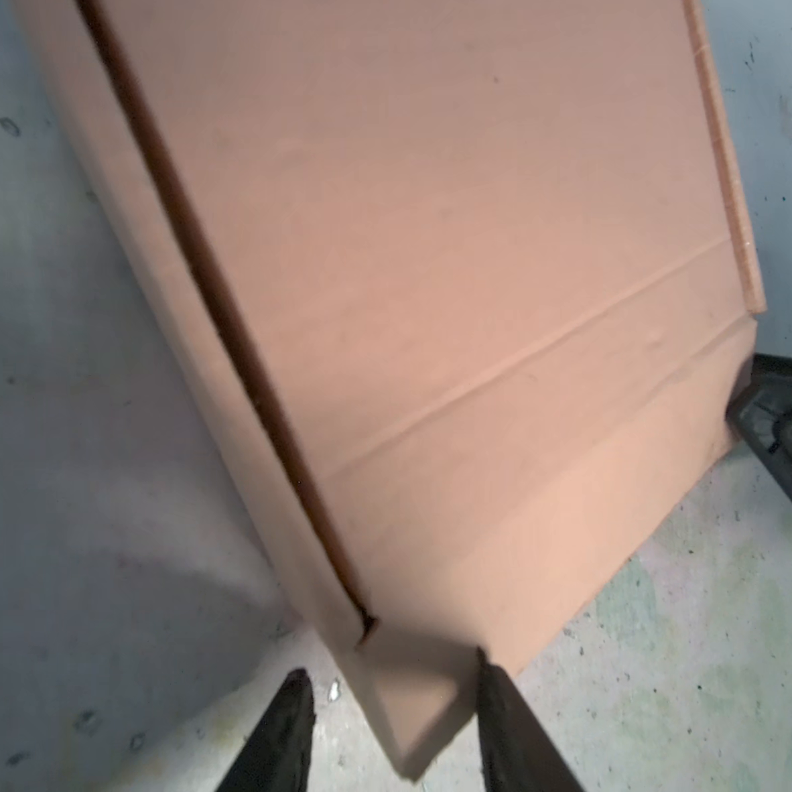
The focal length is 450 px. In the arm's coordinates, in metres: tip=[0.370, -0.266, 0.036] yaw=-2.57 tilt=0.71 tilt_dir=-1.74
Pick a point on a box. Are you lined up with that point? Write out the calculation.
Box: at (421, 190)
Going straight down, the gripper lands at: (388, 689)
Error right in the picture ≈ -0.005 m, ignoring height (the point only appears right of the landing spot because of the viewpoint)
Error up in the picture ≈ 0.088 m
Picture right, in the arm's axes = (cos(yaw), sin(yaw)) = (cos(-2.57), sin(-2.57)) = (-0.841, -0.541)
Picture up, in the arm's axes = (-sin(yaw), cos(yaw)) = (0.541, -0.841)
Move = error right * picture right + error up * picture up = -0.005 * (-0.841, -0.541) + 0.088 * (0.541, -0.841) = (0.052, -0.071) m
Goal = tip + move = (0.370, -0.266) + (0.052, -0.071) = (0.422, -0.337) m
Distance to move = sqrt(0.052^2 + (-0.071)^2) = 0.088 m
Lined up (within 0.02 m)? 0.088 >= 0.02, so no
